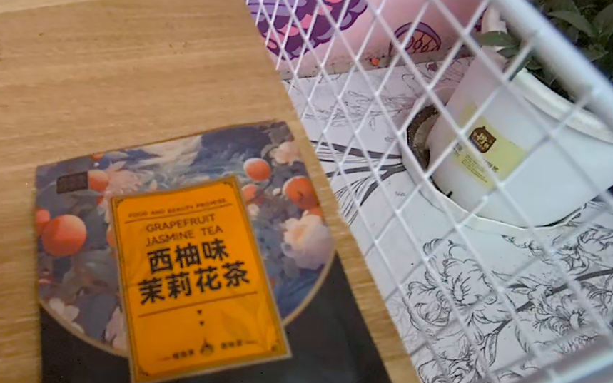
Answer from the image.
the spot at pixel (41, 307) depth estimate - 4.2 in
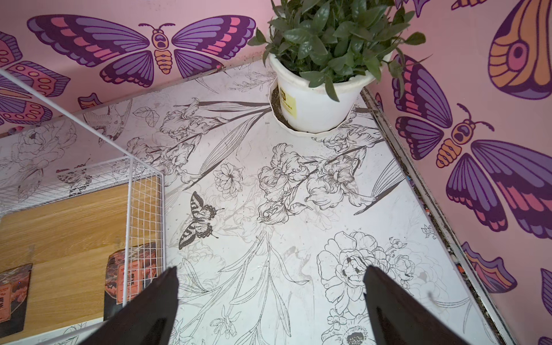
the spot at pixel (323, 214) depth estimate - 12.7 in
